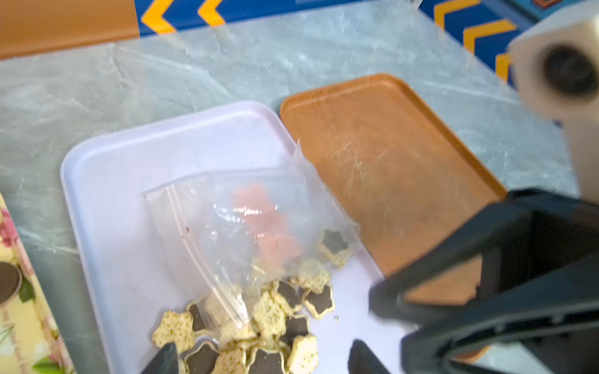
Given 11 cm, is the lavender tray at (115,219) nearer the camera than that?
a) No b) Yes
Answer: a
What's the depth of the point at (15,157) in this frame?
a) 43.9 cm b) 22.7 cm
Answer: b
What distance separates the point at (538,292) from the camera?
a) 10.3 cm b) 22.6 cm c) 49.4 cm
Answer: a
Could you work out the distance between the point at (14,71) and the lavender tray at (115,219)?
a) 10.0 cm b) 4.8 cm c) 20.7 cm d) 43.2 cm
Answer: c
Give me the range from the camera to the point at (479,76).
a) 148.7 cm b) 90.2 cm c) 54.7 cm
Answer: c
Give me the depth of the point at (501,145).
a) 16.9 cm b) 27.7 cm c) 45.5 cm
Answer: c
